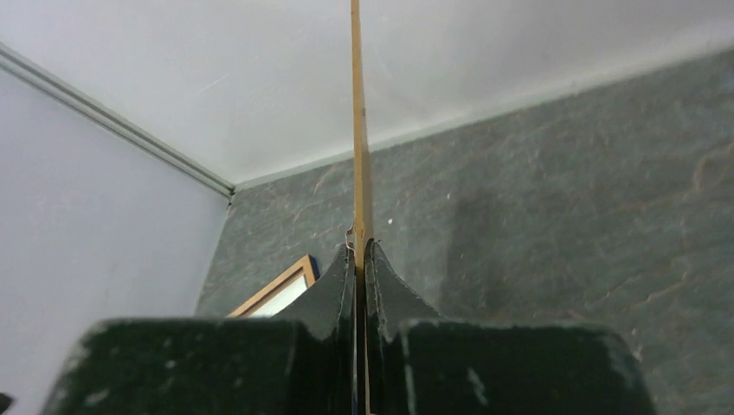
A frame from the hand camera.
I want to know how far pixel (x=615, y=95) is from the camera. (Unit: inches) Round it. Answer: Approximately 18 in
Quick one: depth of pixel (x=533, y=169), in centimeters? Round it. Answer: Approximately 48 cm
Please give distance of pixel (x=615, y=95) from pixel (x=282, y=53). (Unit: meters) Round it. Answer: Approximately 0.45 m
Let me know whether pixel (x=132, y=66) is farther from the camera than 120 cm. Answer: No
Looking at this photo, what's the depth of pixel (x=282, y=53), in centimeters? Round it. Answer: Approximately 56 cm
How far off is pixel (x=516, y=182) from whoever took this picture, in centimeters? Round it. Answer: Approximately 48 cm
